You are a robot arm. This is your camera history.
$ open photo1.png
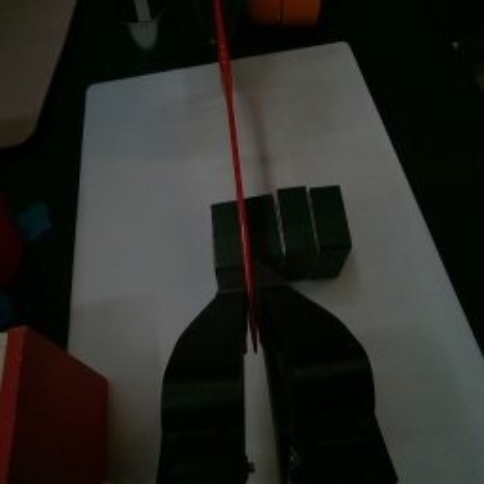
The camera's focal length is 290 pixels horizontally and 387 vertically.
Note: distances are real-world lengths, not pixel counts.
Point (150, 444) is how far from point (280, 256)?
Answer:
around 4.2 inches
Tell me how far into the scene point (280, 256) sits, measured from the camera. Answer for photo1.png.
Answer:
around 6.3 inches
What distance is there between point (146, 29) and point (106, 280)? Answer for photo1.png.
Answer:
around 7.8 inches
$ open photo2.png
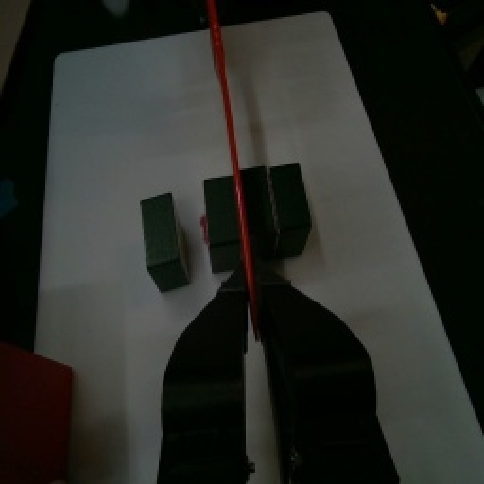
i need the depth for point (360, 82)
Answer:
around 9.4 inches
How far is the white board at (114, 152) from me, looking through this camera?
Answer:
around 8.7 inches
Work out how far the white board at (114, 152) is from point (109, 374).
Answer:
around 4.9 inches
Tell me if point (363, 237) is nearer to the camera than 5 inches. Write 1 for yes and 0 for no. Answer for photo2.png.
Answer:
0
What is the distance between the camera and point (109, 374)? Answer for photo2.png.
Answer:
around 6.7 inches
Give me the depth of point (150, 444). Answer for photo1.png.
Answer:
around 6.3 inches
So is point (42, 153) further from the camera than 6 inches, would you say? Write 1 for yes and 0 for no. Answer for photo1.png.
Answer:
1
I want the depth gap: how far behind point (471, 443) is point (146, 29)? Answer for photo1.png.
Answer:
around 5.1 inches
